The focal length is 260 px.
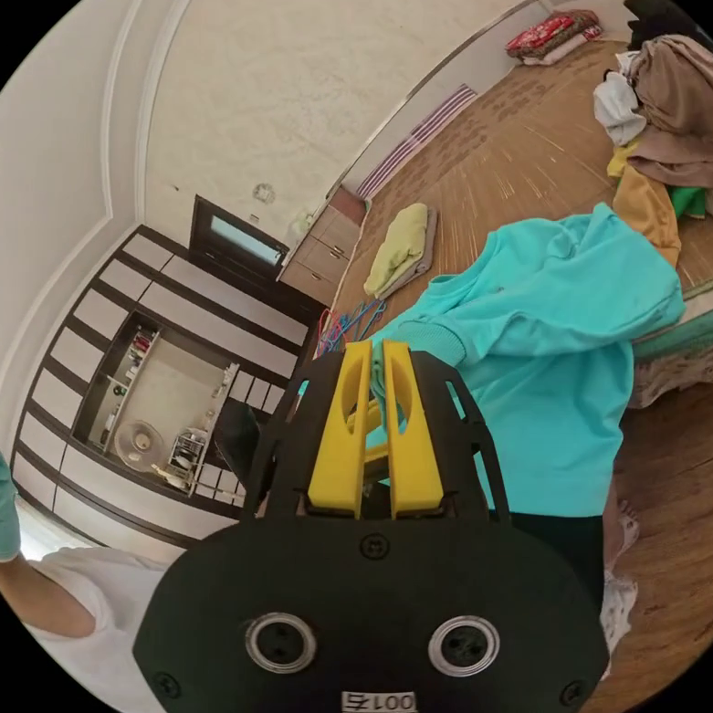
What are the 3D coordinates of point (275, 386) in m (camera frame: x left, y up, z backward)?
(1.004, -0.373, -3.083)

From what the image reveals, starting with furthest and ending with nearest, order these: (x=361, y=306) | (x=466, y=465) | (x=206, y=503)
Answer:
(x=206, y=503) > (x=361, y=306) > (x=466, y=465)

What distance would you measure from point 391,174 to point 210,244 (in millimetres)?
2427

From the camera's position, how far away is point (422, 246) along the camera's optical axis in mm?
645

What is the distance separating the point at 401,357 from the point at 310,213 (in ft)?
8.339

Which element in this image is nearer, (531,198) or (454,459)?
(454,459)

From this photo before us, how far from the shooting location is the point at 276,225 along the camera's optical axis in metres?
2.400

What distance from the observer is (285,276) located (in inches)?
95.58

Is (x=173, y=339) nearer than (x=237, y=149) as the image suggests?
No

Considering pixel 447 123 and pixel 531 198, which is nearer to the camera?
pixel 531 198

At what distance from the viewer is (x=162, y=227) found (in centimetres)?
261.4

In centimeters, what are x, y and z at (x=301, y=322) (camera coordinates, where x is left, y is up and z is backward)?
(76.7, 46.5, -351.8)

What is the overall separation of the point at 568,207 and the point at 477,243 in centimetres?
23.1

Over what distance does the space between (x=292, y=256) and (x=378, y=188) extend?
96.2cm

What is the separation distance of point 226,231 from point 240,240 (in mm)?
203

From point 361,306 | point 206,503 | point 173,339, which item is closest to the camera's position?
point 361,306

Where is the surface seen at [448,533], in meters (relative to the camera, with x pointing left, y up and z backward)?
(-0.019, -0.039, -0.046)

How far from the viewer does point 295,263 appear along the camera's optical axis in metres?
2.267

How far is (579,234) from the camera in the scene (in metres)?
0.279

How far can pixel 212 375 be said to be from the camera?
116.90 inches

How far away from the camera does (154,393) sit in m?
2.515

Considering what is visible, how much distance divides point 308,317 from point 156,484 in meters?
2.746

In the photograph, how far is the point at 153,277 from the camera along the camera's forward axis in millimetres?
2580
